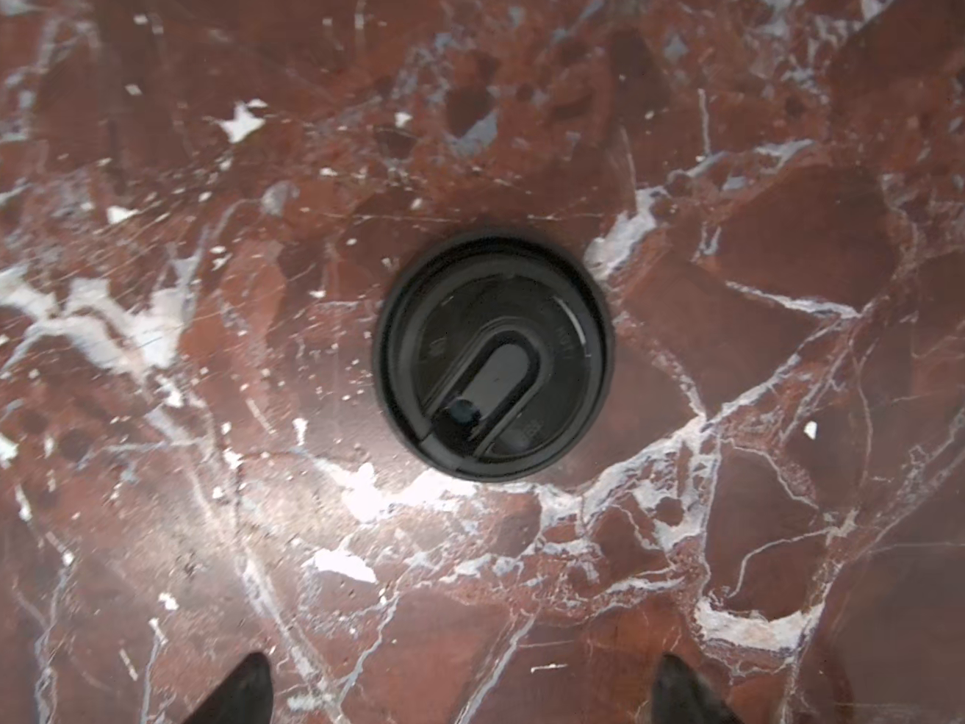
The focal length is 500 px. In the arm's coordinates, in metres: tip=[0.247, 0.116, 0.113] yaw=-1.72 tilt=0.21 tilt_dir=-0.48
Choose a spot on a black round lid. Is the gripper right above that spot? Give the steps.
Black round lid: pixel (491, 356)
Spot straight below the gripper: (445, 475)
Offset right in the image ≈ 0.016 m
Offset up in the image ≈ 0.041 m
Image right, in the arm's axes = (cos(yaw), sin(yaw)) = (cos(-1.72), sin(-1.72)) = (-0.149, -0.989)
Image up, in the arm's axes = (-sin(yaw), cos(yaw)) = (0.989, -0.149)
Move = offset right * image right + offset up * image up = 0.016 * (-0.149, -0.989) + 0.041 * (0.989, -0.149) = (0.038, -0.022) m
New position = tip + move = (0.247, 0.116) + (0.038, -0.022) = (0.285, 0.094) m
Length of the move = sqrt(0.038^2 + (-0.022)^2) = 0.044 m
Lined up (within 0.02 m)? 0.044 >= 0.02, so no
